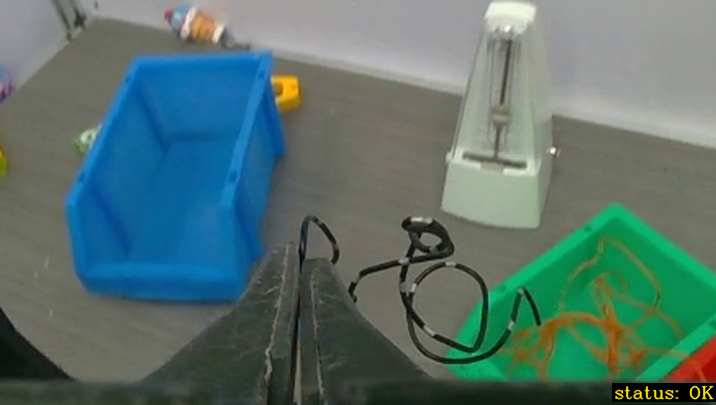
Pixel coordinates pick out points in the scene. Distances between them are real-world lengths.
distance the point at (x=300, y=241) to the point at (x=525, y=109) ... 236 millimeters
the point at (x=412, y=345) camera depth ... 602 millimeters
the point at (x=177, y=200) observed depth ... 732 millimeters
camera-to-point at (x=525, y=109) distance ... 595 millimeters
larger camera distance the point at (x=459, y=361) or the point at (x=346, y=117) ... the point at (x=346, y=117)
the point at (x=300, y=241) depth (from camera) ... 669 millimeters
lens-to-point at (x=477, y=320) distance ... 537 millimeters
